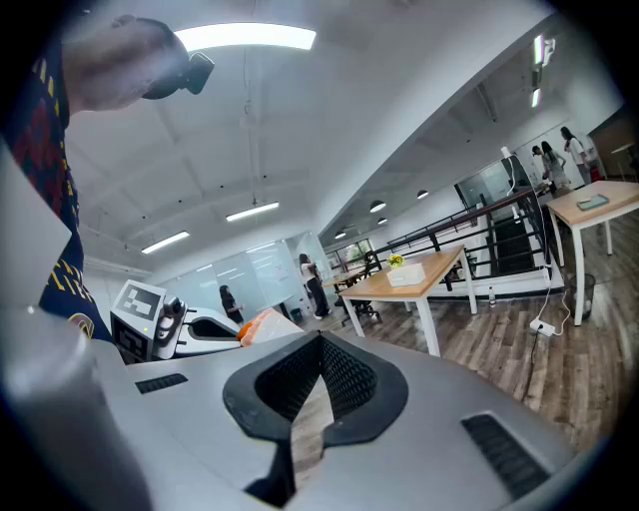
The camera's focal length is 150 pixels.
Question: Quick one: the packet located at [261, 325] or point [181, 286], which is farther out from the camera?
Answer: point [181, 286]

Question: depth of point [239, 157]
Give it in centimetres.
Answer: around 250.5 centimetres

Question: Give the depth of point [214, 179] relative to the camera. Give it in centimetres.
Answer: around 267.7 centimetres

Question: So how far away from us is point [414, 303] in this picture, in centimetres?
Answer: around 208.4 centimetres

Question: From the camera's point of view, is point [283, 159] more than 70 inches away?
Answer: yes

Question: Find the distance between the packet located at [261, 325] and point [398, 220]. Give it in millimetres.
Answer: around 9174 millimetres

